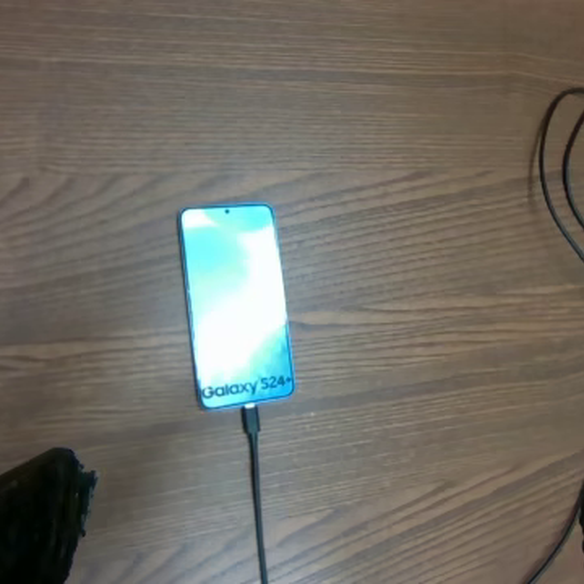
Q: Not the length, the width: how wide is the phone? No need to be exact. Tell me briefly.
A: Edge to edge, the phone spans 7 centimetres.
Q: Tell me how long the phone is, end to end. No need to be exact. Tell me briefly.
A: At full length, the phone measures close to 15 centimetres.
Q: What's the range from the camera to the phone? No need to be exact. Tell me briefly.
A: The camera is separated from the phone by 42 centimetres.
